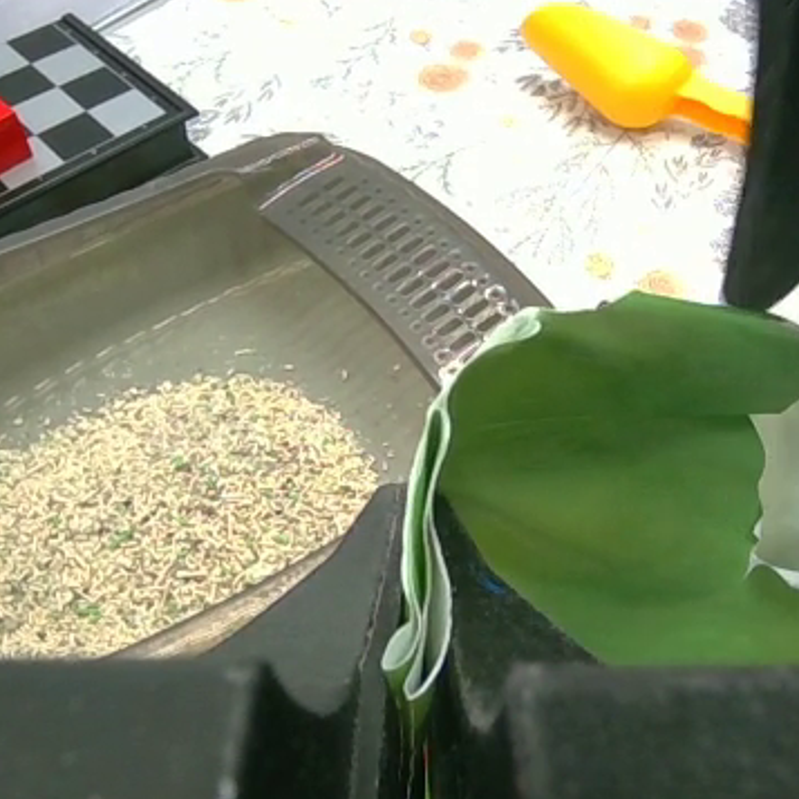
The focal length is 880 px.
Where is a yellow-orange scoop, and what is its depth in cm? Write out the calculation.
Location: (643, 83)
Endpoints: (615, 121), (656, 39)
Apparent size = sqrt((656 - 615)^2 + (121 - 39)^2) = 92 px
Physical size: about 5.7 cm
Depth = focal length * physical size / apparent size = 880 * 5.7 / 92 = 54.5 cm
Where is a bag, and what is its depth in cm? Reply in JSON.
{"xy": [643, 457], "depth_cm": 16.5}
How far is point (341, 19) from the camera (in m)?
0.681
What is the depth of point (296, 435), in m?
0.436
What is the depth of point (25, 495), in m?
0.419
